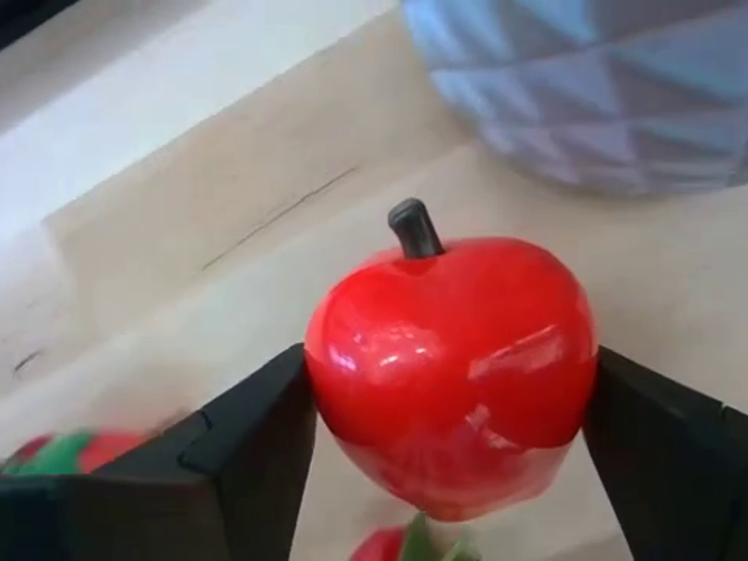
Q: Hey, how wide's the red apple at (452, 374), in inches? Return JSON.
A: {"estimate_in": 2.0}
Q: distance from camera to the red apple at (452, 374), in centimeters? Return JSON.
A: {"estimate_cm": 7.9}
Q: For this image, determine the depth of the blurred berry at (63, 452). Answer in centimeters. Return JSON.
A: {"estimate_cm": 13.1}
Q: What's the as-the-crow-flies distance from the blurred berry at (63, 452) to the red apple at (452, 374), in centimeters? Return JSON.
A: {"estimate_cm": 11.4}
